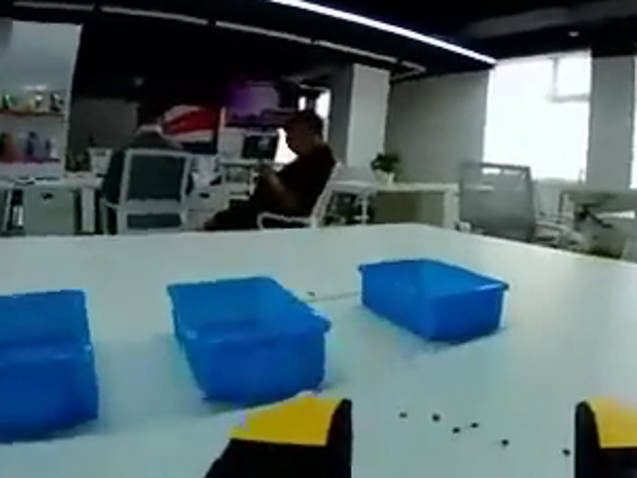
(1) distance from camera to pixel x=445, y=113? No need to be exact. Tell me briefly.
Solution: Pixel x=445, y=113 appears at a camera distance of 551 cm.
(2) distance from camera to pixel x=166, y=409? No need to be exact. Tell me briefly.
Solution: Pixel x=166, y=409 appears at a camera distance of 32 cm.
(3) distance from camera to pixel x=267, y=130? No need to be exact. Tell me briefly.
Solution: Pixel x=267, y=130 appears at a camera distance of 352 cm.
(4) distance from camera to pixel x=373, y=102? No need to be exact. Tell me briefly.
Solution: Pixel x=373, y=102 appears at a camera distance of 598 cm.
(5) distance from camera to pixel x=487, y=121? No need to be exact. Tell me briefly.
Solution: Pixel x=487, y=121 appears at a camera distance of 512 cm.
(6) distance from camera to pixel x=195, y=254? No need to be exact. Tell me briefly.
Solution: Pixel x=195, y=254 appears at a camera distance of 86 cm.
